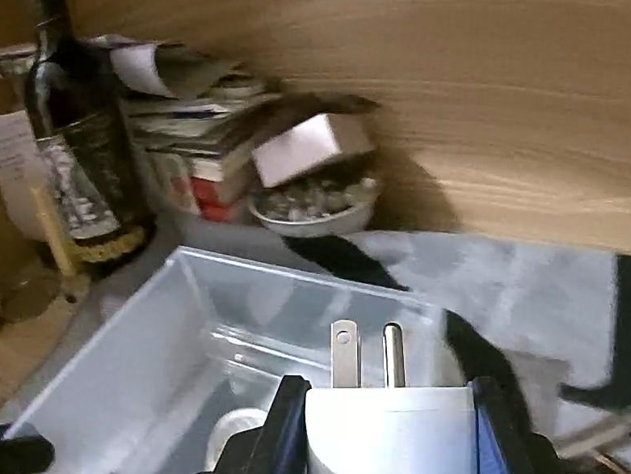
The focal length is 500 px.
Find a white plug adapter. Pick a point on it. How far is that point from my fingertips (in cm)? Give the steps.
Where the fingertips would meet: at (387, 408), depth ~ 12.9 cm
White plug adapter: at (390, 455), depth ~ 10.4 cm
Ahead = object depth - fingertip depth = 10.4 - 12.9 = -2.5 cm
Right of the fingertips ~ 0.0 cm
Down from the fingertips ~ 0.4 cm
Distance = sqrt(ahead**2 + right**2 + down**2) = sqrt((-2.5)**2 + 0.0**2 + 0.4**2) = 2.5 cm
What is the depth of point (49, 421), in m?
0.198
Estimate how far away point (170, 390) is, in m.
0.285
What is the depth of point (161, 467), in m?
0.247
